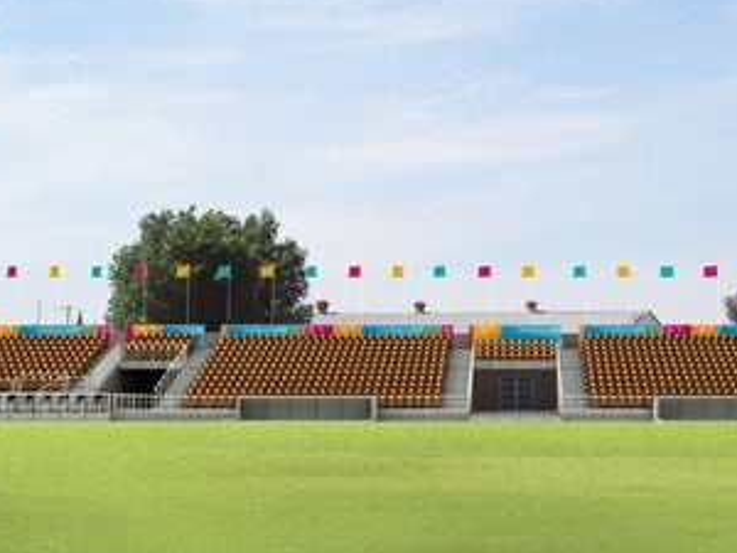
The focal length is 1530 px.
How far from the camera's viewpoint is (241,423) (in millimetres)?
49201

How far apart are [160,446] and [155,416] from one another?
26965 millimetres

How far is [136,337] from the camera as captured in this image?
7541cm

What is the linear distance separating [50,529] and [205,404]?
4975 cm

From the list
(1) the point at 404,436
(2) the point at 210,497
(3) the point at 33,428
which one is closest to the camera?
(2) the point at 210,497

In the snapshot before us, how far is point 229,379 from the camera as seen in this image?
6776cm

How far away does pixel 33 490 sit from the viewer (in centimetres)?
1787

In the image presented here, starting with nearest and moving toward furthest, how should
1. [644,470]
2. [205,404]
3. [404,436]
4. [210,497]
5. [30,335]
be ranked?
[210,497], [644,470], [404,436], [205,404], [30,335]

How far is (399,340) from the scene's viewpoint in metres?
73.5

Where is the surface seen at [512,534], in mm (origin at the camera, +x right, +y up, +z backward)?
(1188, -2137, -12626)

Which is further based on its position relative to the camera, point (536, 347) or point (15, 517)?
point (536, 347)

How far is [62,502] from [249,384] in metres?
50.9

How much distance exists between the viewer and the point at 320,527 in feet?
44.0

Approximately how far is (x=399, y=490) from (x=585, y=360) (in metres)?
52.7

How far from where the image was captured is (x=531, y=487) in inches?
713

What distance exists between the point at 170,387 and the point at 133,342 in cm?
709

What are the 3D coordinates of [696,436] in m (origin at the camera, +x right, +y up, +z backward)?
(7.59, -3.71, -34.97)

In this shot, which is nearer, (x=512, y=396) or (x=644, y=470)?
(x=644, y=470)

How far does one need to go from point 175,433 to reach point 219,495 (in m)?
22.0

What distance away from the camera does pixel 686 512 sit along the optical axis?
14.5 meters

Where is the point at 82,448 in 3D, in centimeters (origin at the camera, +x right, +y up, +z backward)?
(-536, -324, -2949)

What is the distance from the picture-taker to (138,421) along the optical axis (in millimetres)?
54735

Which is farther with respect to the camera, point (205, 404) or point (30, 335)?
point (30, 335)
